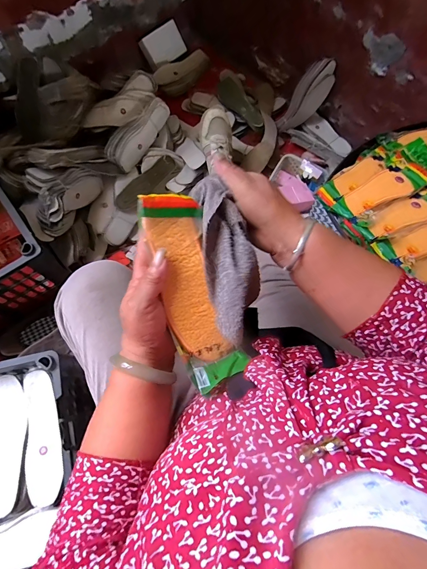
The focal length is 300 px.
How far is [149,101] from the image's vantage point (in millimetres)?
901

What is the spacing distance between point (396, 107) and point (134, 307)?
3.355 feet

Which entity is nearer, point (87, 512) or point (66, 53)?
point (87, 512)

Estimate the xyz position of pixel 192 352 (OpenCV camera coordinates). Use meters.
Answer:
(-0.023, 0.073, 0.324)

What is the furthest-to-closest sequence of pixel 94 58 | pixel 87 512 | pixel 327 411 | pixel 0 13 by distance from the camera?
pixel 94 58, pixel 0 13, pixel 87 512, pixel 327 411

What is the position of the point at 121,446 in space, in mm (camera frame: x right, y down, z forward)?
(-87, 152, 285)

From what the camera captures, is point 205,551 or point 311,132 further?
point 311,132

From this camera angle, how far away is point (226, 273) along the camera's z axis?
30.4 centimetres

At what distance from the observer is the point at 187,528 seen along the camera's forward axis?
0.624 ft

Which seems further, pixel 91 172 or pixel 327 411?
pixel 91 172

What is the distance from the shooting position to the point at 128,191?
0.88 meters

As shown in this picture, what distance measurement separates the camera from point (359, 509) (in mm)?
166

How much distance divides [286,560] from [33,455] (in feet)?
1.77

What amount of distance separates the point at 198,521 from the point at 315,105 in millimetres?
1164

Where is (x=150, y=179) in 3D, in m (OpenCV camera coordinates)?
(-0.185, -0.310, 0.896)

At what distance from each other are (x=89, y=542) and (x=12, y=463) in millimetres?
412

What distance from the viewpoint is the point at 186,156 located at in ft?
3.11

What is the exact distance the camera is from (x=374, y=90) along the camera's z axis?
2.980ft

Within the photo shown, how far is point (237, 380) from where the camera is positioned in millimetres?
312

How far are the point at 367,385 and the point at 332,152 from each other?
0.98 meters

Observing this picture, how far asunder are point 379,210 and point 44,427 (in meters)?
0.74

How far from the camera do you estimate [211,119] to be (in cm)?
83.5

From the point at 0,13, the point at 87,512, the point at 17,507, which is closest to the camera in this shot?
the point at 87,512
